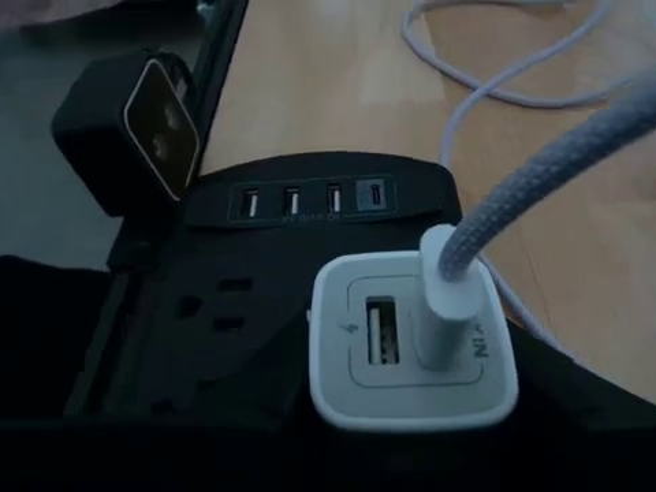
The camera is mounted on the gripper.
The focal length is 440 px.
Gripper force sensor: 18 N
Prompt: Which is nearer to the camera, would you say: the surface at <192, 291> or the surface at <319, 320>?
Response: the surface at <319, 320>

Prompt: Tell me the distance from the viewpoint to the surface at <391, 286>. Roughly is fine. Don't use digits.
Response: eight centimetres

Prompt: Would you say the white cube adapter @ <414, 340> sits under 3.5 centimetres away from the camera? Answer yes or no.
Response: no

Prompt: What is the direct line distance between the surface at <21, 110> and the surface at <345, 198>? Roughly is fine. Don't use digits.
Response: one hundred eighty-two centimetres

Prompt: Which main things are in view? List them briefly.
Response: White charger, black charger, black power strip, braided cable, wooden surface

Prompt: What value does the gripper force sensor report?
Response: 18 N

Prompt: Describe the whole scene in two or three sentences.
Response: In a dimly lit scene, a white USB charger with a braided cable plugged in is close to the camera. Behind it is a black power strip with outlets and a row of USB ports, with a black block-shaped charger to the left. A light wooden surface lies to the right, with more of the cable across it.

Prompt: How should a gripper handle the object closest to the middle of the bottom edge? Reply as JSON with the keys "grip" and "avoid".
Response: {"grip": "hold it firmly by its opposite sides", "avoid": "pulling on the attached cord"}

